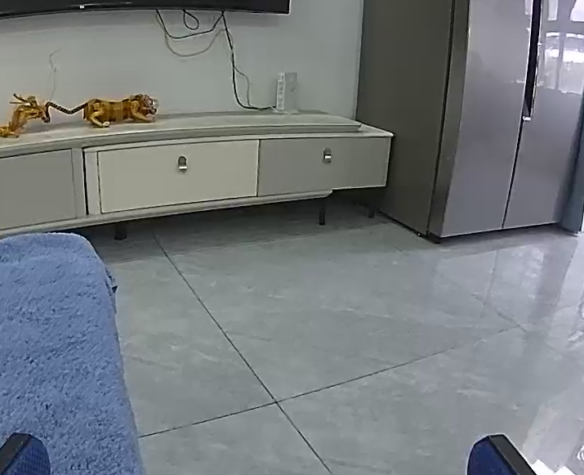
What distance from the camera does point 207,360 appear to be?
3.629 feet

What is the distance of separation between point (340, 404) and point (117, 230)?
1144mm

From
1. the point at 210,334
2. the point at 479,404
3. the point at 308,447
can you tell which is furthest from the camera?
the point at 210,334

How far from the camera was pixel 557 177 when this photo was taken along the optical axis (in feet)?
6.996

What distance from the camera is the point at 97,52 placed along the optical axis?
1.620 meters

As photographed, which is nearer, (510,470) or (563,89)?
(510,470)

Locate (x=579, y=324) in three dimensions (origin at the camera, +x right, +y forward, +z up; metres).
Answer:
(0.921, 1.401, -0.251)

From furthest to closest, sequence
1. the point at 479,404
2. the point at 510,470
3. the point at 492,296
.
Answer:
the point at 492,296 → the point at 479,404 → the point at 510,470

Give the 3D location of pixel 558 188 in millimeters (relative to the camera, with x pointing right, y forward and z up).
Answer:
(1271, 2164, 263)

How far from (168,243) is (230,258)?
24.4 cm

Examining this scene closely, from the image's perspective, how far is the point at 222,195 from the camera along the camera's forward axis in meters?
1.746

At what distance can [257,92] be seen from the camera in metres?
1.979

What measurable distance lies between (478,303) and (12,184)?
1478 millimetres

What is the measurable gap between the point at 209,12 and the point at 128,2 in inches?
12.87

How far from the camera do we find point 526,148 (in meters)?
1.947

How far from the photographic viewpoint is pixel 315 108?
2.130 meters

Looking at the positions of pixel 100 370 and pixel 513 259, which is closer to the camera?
pixel 100 370

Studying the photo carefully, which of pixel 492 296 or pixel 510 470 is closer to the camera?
pixel 510 470

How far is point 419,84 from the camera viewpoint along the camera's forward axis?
1.851 metres

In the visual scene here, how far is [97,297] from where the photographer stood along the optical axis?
1.300 ft

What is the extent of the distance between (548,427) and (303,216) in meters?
1.332

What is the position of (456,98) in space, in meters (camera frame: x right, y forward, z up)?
(0.595, 1.714, 0.511)

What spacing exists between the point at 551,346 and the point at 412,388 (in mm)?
517
